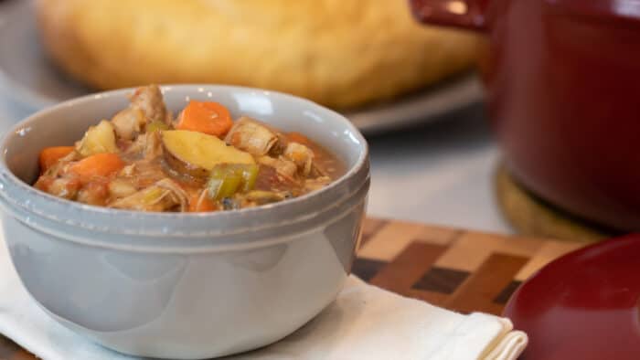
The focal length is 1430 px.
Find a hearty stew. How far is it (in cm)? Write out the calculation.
Position in the image: (185, 162)
Endpoints: (39, 159), (344, 167)
Size in pixels = √((344 − 39)² + (167 − 159)²) = 305 px
Real size ≈ 11.3 cm
Depth = focal length × real size / size in pixels = 1430 × 11.3 / 305 = 53.0 cm
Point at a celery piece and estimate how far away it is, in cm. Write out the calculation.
Position in the image: (231, 179)
Endpoints: (208, 187), (257, 170)
Size in pixels = √((257 − 208)² + (187 − 170)²) = 52 px
Real size ≈ 1.9 cm
Depth = focal length × real size / size in pixels = 1430 × 1.9 / 52 = 52.2 cm
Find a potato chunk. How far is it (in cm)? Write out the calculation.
Position in the image: (198, 153)
Endpoints: (163, 145), (254, 161)
Size in pixels = √((254 − 163)² + (161 − 145)²) = 92 px
Real size ≈ 3.4 cm
Depth = focal length × real size / size in pixels = 1430 × 3.4 / 92 = 52.8 cm
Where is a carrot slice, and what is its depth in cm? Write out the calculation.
Position in the image: (206, 118)
Endpoints: (180, 115), (232, 121)
Size in pixels = √((232 − 180)² + (121 − 115)²) = 52 px
Real size ≈ 2.1 cm
Depth = focal length × real size / size in pixels = 1430 × 2.1 / 52 = 57.8 cm
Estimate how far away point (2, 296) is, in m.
0.567
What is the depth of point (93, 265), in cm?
49.5
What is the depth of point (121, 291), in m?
0.498
